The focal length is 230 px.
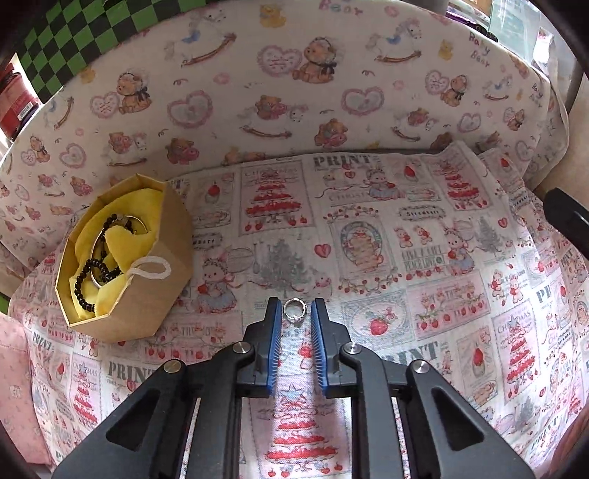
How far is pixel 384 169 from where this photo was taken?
0.183 m

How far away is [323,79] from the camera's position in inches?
5.05

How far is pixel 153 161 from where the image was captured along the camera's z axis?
16.7cm

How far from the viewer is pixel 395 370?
66 millimetres

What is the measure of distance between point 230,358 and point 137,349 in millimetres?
101

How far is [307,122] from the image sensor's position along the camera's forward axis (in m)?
0.164

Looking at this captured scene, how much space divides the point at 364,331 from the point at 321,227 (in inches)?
2.93

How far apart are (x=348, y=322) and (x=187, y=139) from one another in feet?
0.597

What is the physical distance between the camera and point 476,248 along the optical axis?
0.138m

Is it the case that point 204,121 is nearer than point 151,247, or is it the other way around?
point 151,247

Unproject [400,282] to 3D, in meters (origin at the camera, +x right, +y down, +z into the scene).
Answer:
(0.068, 0.023, 0.132)

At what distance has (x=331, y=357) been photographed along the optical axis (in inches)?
2.91

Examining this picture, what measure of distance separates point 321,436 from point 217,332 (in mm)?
89

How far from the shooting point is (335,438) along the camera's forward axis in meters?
0.092

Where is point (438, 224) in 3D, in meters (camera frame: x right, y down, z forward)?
(0.113, -0.016, 0.149)

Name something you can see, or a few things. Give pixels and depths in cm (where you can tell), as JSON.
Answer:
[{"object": "small silver ring", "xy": [295, 300]}, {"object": "octagonal cardboard box", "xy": [147, 295], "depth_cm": 10.5}, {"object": "red jar", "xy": [15, 103]}]

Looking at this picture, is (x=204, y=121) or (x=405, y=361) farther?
(x=204, y=121)

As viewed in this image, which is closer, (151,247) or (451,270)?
(151,247)
